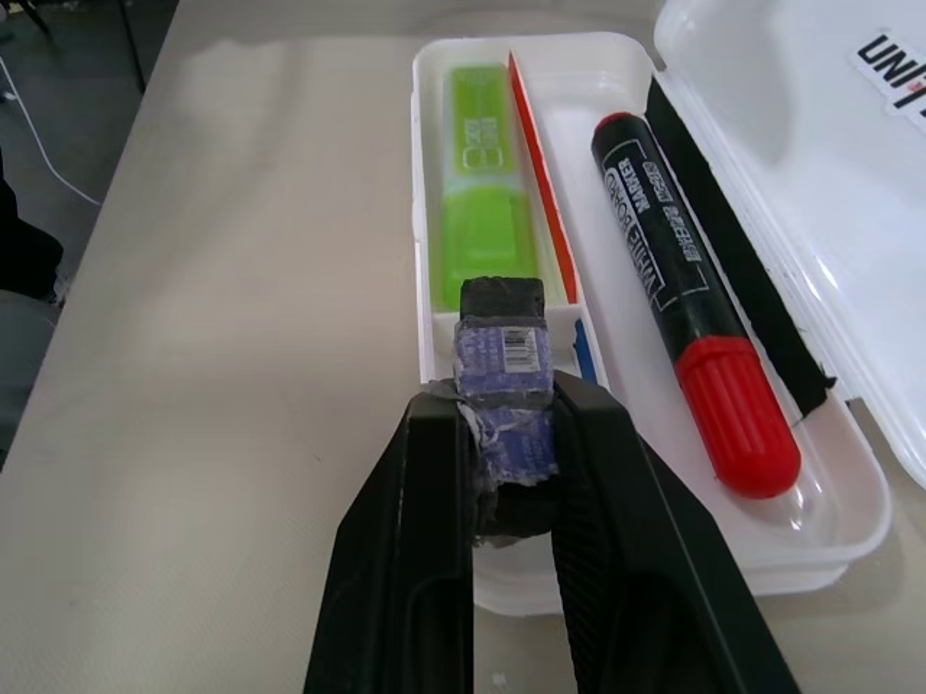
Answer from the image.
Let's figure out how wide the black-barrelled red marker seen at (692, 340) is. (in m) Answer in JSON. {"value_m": 0.019}
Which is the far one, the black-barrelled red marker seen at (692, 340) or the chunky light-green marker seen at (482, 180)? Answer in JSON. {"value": "chunky light-green marker"}
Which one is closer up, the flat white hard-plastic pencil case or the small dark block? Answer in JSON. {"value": "small dark block"}
